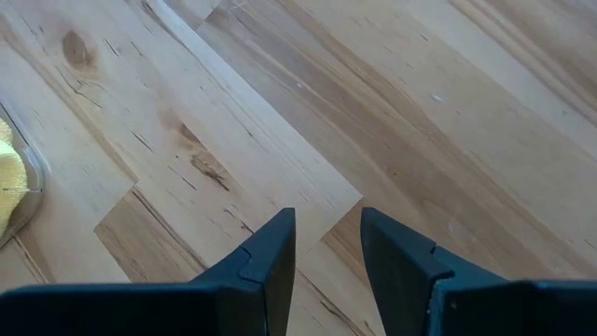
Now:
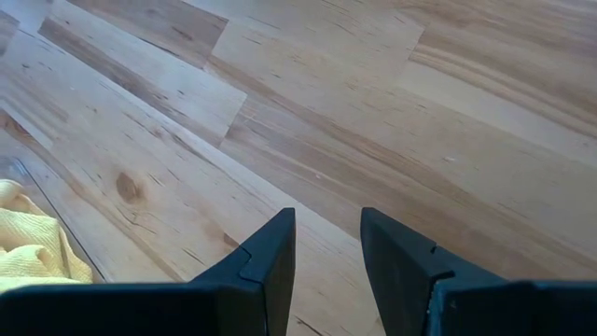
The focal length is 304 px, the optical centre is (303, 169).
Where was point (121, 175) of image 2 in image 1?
[70, 33]
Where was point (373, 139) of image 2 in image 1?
[366, 60]
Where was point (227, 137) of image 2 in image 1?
[207, 20]
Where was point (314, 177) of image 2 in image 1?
[295, 85]
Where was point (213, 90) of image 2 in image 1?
out of view
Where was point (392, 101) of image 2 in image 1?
[396, 25]
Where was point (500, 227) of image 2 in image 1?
[463, 173]
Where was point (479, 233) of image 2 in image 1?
[443, 175]
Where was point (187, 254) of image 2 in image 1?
[136, 137]
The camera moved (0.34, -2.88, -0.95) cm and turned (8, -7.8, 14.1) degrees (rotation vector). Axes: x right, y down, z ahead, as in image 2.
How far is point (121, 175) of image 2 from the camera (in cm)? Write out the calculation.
In image 1: (70, 33)
Lens distortion: small
With the camera's turn undone = (70, 33) rotated by (-8, 7.8, -14.1) degrees = (119, 138)
Shift in y = 138 - 175 = -37 px
Pixels from centre = 138 - 169 = -31 px
Depth = (focal length * move down - pixels from centre * move ahead) / shift = (304 * (-2.88) - (-31) * (-0.95)) / (-37) = (-875.52 - 29.45) / (-37) = -904.97 / (-37) = 24.5 cm
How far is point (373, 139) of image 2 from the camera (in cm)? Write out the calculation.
In image 1: (366, 60)
Lens distortion: small
With the camera's turn undone = (366, 60) rotated by (-8, 7.8, -14.1) degrees = (383, 86)
Shift in y = 86 - 139 = -53 px
Pixels from centre = 86 - 169 = -83 px
Depth = (focal length * move down - pixels from centre * move ahead) / shift = (304 * (-2.88) - (-83) * (-0.95)) / (-53) = (-875.52 - 78.85) / (-53) = -954.37 / (-53) = 18.0 cm
